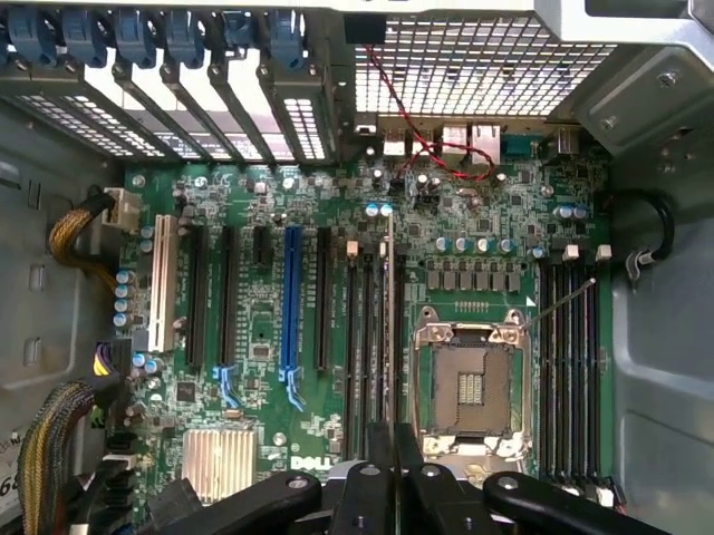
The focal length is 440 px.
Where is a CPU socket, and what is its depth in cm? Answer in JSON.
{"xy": [470, 383], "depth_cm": 28.1}
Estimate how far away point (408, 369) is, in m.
0.282
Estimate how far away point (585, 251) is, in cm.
27.4
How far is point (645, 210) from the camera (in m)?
0.253
